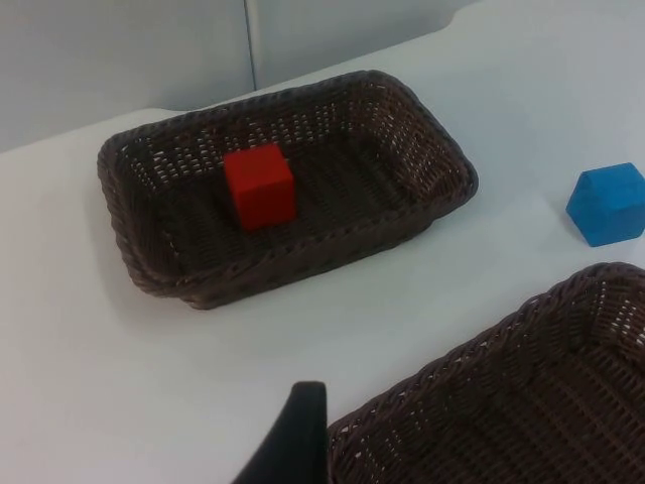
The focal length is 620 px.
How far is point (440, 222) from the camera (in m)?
0.575
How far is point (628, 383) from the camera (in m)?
0.460
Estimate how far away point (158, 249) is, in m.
0.505
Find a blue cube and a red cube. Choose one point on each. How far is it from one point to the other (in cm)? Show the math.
Blue cube: at (607, 203), depth ≈ 52.5 cm
Red cube: at (260, 187), depth ≈ 50.7 cm
Offset across the image ≈ 29.1 cm
Depth offset = 52.5 − 50.7 = 1.8 cm
Straight-line distance = √(offset across the image² + depth offset²) = √(29.1² + 1.8²) = 29.2 cm
